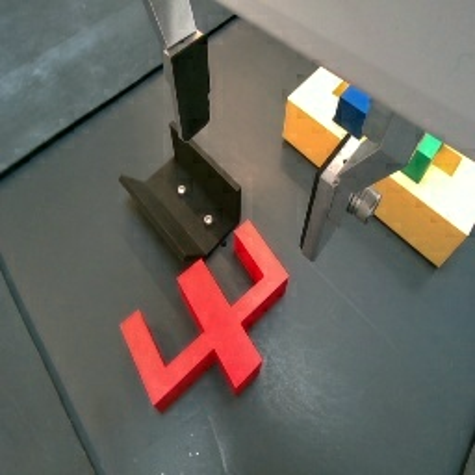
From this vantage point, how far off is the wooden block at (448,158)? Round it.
13 inches.
